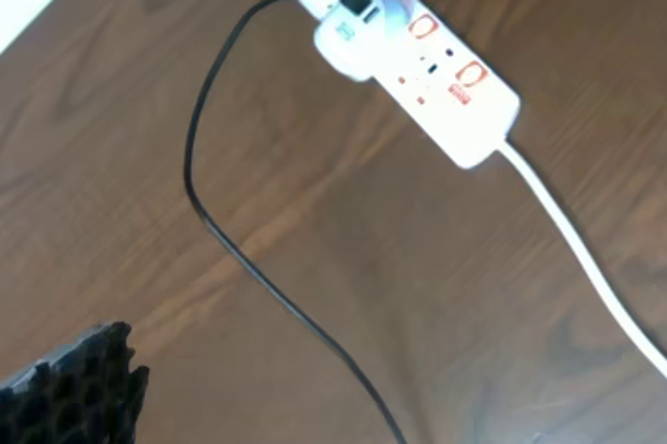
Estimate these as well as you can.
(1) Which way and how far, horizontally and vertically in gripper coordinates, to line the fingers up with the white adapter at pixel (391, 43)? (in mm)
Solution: Left: 16 millimetres, down: 50 millimetres.
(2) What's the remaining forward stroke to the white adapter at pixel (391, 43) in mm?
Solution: About 364 millimetres.
